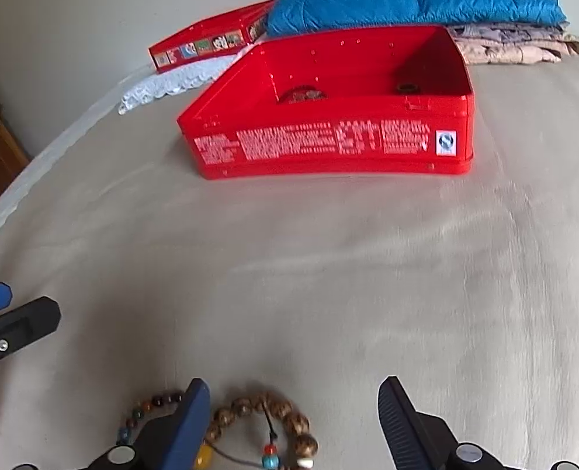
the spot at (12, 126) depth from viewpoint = 49.0 in.
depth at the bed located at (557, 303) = 6.5 in.
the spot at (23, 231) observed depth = 16.7 in.
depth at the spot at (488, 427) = 5.2 in.
